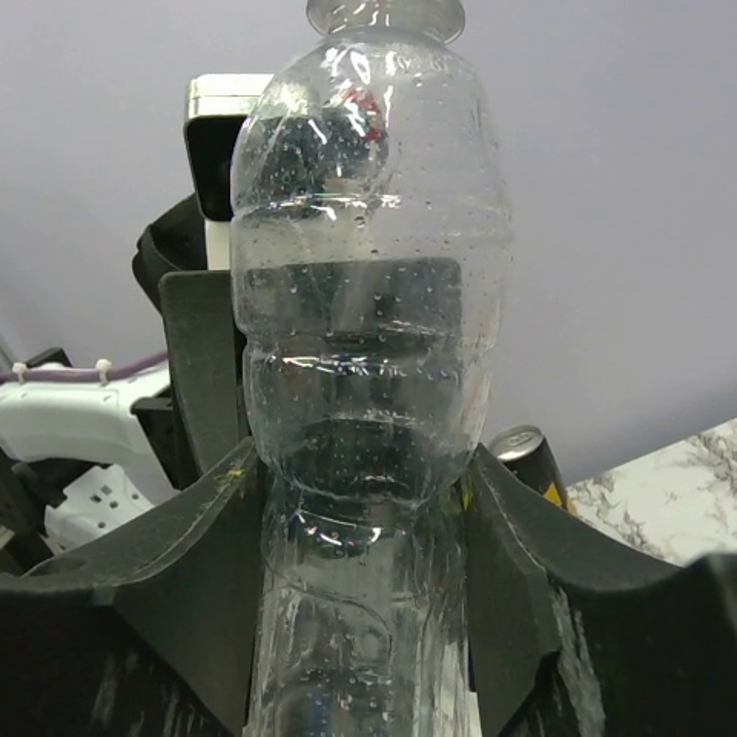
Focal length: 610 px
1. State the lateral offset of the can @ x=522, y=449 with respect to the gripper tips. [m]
0.127 m right
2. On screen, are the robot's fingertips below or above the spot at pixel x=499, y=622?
above
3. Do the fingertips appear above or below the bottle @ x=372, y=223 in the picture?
below
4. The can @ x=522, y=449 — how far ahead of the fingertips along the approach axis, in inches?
8.3 in
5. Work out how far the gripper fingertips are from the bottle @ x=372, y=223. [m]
0.065 m
